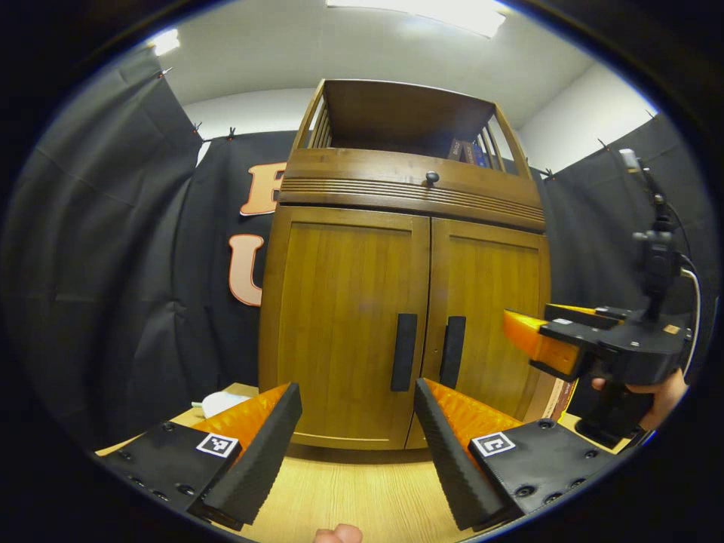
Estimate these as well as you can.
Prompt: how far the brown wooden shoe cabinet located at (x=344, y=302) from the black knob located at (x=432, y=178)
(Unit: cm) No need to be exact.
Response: 30 cm

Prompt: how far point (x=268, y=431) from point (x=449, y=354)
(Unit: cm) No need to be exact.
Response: 34 cm

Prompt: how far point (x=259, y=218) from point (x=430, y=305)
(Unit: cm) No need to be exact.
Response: 81 cm

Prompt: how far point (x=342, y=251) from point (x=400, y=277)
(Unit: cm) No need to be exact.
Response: 11 cm

